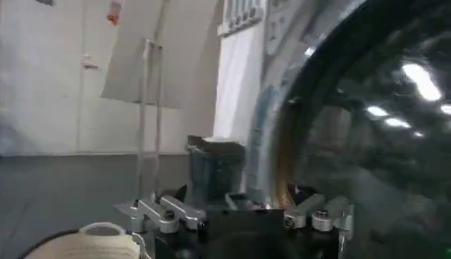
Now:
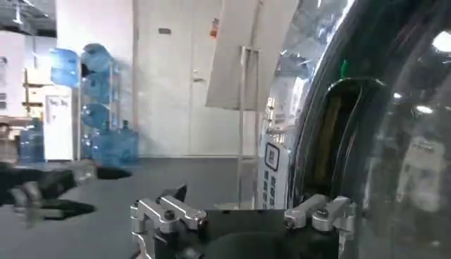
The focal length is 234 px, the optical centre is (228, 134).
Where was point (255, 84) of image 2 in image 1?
[158, 79]
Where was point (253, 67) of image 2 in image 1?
[156, 61]
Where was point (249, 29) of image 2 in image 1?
[153, 22]
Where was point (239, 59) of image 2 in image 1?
[142, 52]
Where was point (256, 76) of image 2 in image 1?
[159, 71]
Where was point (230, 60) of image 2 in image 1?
[131, 51]
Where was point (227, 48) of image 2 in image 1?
[129, 39]
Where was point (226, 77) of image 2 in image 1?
[127, 69]
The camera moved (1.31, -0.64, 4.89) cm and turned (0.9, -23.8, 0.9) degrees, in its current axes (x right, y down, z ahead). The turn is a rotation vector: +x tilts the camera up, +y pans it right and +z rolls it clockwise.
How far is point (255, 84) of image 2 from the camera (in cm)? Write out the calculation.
In image 1: (158, 79)
Lens distortion: small
Without the rotation = (158, 79) rotated by (-0.9, 23.8, -0.9) degrees = (257, 85)
Shift in x = 257 - 255 = 2 px, too small to triangulate
Depth by eye ≈ 129.9 cm
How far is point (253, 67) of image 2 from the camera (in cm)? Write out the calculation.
In image 1: (156, 61)
Lens distortion: small
Without the rotation = (156, 61) rotated by (-0.9, 23.8, -0.9) degrees = (255, 68)
Shift in x = 255 - 253 = 2 px, too small to triangulate
Depth by eye ≈ 126.2 cm
